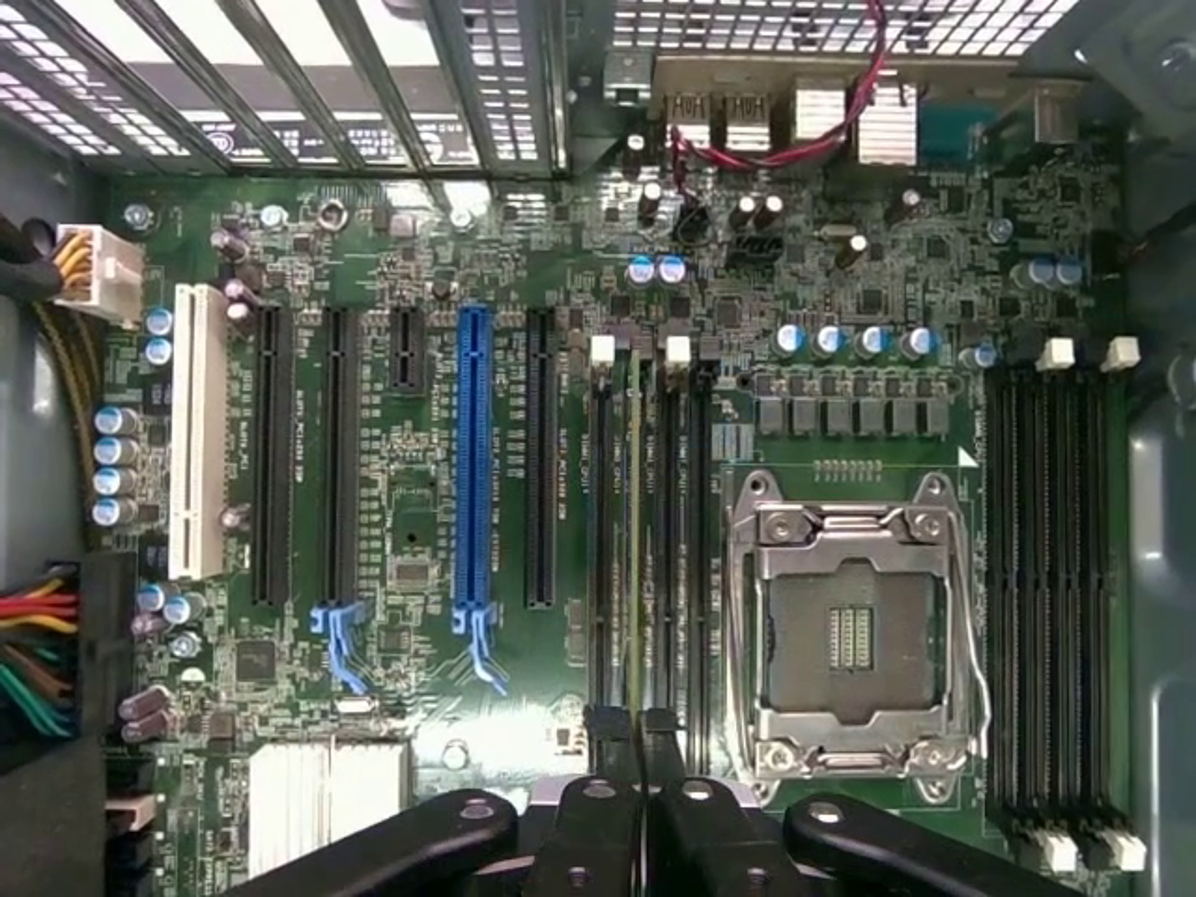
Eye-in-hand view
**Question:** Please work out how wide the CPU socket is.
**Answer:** around 3.1 in

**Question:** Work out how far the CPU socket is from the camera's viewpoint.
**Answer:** around 9.0 in

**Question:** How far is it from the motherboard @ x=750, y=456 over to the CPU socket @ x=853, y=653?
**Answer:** around 2.7 in

